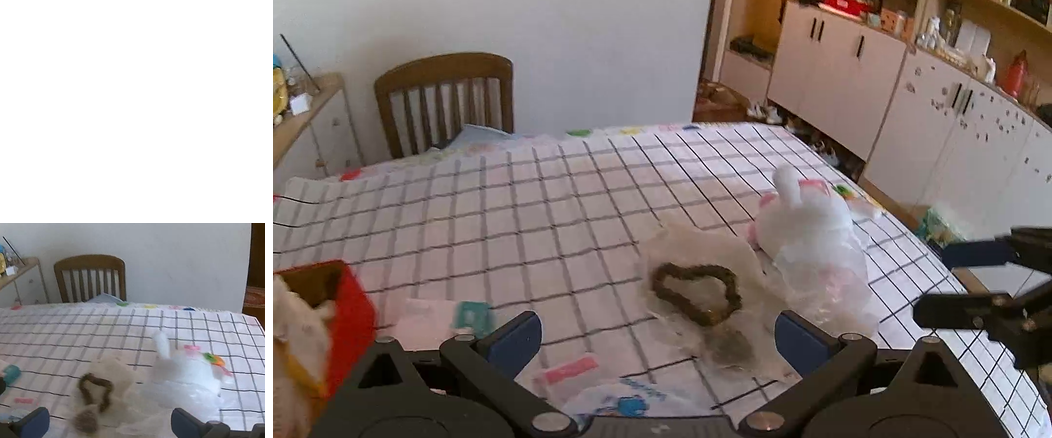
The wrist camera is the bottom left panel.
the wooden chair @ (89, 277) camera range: 123.5 centimetres
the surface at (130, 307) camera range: 61.5 centimetres
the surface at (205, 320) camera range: 54.3 centimetres
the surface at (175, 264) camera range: 121.2 centimetres
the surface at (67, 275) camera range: 126.5 centimetres
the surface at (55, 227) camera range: 114.1 centimetres
